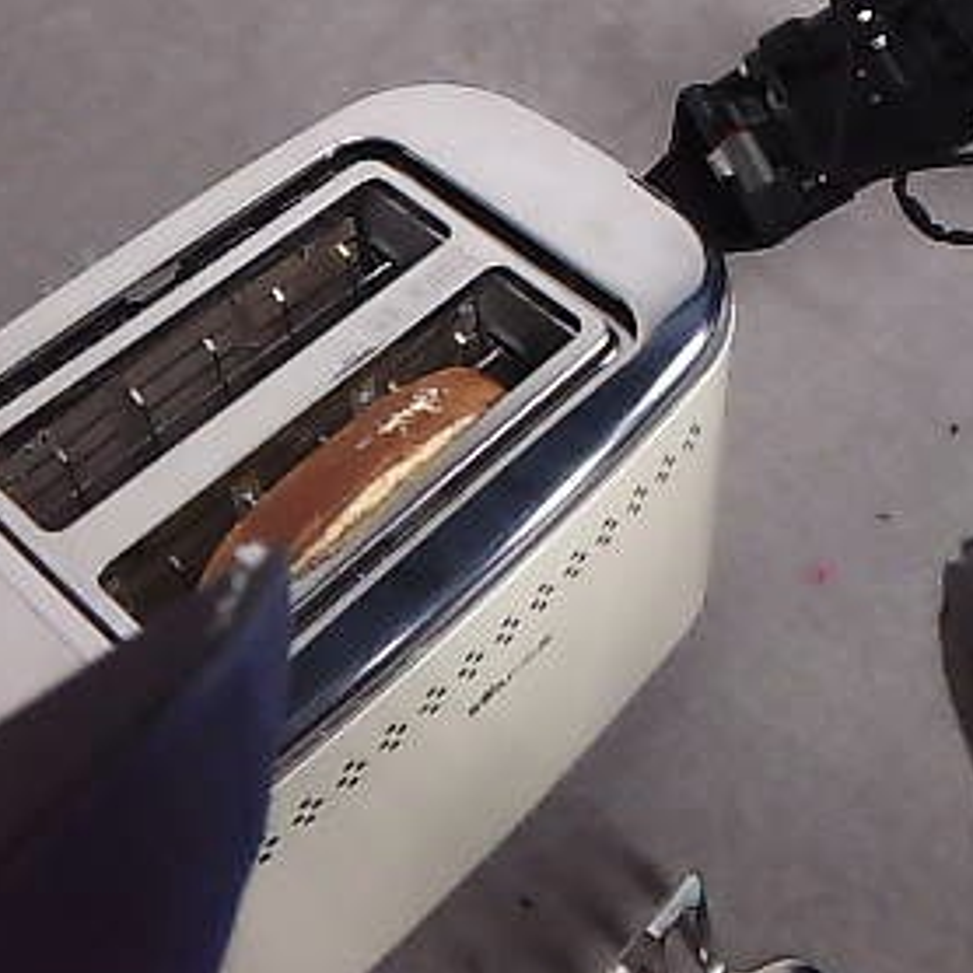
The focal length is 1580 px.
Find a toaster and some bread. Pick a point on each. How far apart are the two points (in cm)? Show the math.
Toaster: at (8, 523), depth ≈ 40.3 cm
Bread: at (358, 470), depth ≈ 41.1 cm
Difference in the image plane ≈ 8.8 cm
Depth difference = 41.1 - 40.3 = 0.8 cm
Total distance = sqrt(difference in the image plane^2 + depth difference^2) = sqrt(8.8^2 + 0.8^2) = 8.8 cm
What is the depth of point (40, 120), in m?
0.755
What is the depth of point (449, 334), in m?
0.458
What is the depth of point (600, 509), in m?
0.426
